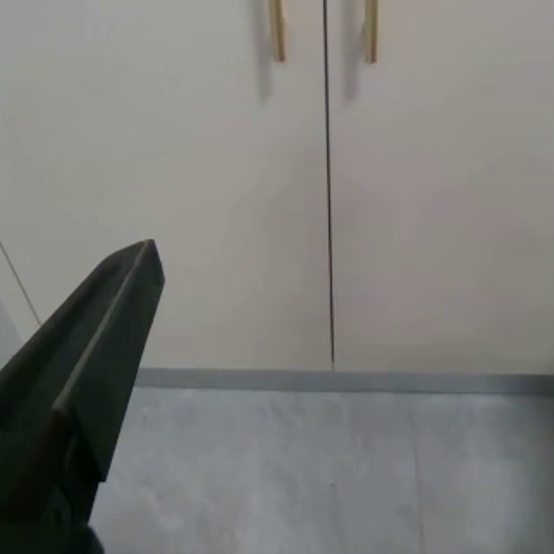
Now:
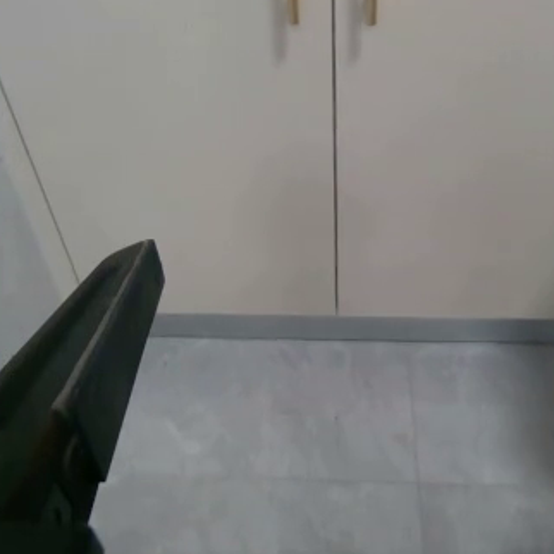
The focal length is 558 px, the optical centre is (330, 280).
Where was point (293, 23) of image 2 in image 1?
[278, 60]
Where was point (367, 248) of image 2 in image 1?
[366, 301]
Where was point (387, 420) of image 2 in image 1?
[390, 488]
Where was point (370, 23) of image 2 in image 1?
[370, 59]
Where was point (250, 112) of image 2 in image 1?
[230, 157]
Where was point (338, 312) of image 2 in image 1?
[334, 366]
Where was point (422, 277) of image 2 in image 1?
[428, 331]
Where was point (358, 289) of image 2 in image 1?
[357, 344]
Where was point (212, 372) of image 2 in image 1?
[196, 429]
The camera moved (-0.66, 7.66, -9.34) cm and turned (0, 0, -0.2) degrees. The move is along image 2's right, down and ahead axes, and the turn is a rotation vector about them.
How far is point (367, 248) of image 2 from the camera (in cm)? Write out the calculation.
In image 1: (366, 301)
Lens distortion: small
Without the rotation = (366, 301) rotated by (0, 0, 0.2) degrees = (366, 301)
Parallax in y = 301 − 248 = 53 px
Pixels from centre = 301 − 280 = 21 px
Depth = (focal length × move down − pixels from centre × move ahead) ÷ parallax = (558 × 7.66 − 21 × (-9.34)) ÷ 53 = (4274.28 − (-196.14)) ÷ 53 = 4470.42 ÷ 53 = 84.3 cm
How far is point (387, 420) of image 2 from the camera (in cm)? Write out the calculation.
In image 1: (390, 488)
Lens distortion: small
Without the rotation = (390, 488) rotated by (0, 0, 0.2) degrees = (389, 488)
Parallax in y = 488 − 420 = 68 px
Pixels from centre = 488 − 280 = 208 px
Depth = (focal length × move down − pixels from centre × move ahead) ÷ parallax = (558 × 7.66 − 208 × (-9.34)) ÷ 68 = (4274.28 − (-1942.72)) ÷ 68 = 6217 ÷ 68 = 91.4 cm
